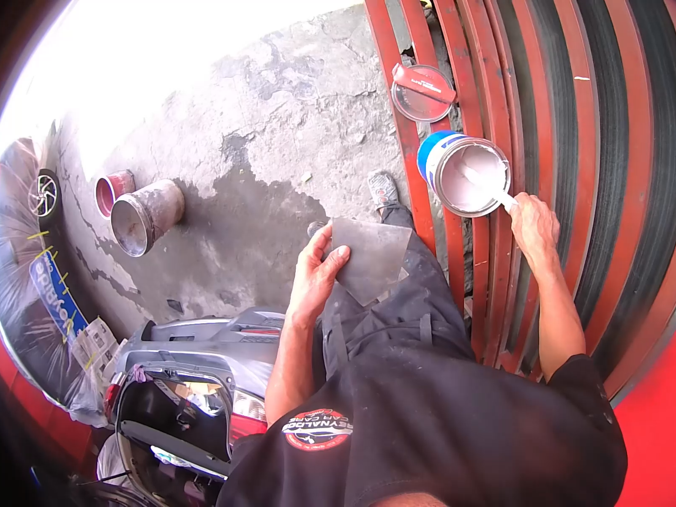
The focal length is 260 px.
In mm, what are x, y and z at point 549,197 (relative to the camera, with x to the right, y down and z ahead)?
(524, -150, 487)

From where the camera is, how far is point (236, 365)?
2.949 ft

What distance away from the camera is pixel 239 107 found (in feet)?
3.325

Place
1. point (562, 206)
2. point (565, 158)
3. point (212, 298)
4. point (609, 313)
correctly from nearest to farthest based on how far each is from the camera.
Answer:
point (609, 313) → point (565, 158) → point (562, 206) → point (212, 298)

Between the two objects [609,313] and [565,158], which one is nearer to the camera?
[609,313]

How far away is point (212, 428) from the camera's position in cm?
129.6

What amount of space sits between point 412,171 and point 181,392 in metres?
1.751

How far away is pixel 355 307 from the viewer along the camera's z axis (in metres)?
0.741

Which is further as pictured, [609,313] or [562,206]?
[562,206]

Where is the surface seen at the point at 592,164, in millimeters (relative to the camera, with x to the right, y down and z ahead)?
(499, -192, 310)

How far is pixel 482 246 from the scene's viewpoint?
29.14 inches

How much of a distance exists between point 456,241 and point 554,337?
477 millimetres

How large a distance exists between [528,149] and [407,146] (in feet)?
1.623

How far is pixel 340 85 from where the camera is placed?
3.040 ft

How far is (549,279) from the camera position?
0.303 m

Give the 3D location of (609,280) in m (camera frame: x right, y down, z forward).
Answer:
(0.549, 0.050, 0.309)

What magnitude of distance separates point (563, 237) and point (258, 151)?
128.2 centimetres

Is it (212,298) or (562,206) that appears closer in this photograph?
(562,206)

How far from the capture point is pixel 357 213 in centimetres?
125.1

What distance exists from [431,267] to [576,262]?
390 mm

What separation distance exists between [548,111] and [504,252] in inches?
19.37

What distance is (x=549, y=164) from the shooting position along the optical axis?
1.472 feet

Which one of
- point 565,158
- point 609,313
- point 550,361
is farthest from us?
point 565,158
